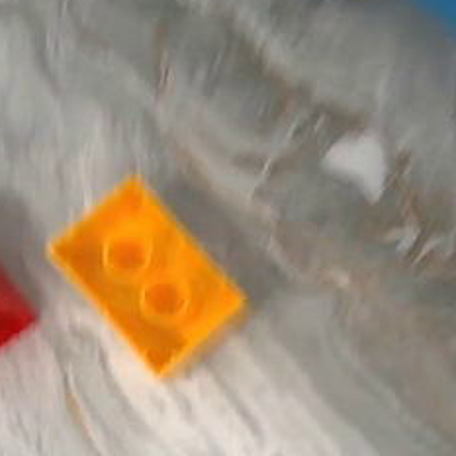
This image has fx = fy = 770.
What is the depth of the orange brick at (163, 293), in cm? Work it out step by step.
Actual size: about 4.9 cm
Endpoints: (90, 211), (207, 343)
Size in the image = sqrt((207 - 90)^2 + (343 - 211)^2) = 176 px
Depth = focal length * actual size / size in the image = 770 * 4.9 / 176 = 21.4 cm
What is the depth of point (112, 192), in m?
0.23
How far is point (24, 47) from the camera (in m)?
0.24
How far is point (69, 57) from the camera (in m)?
0.24
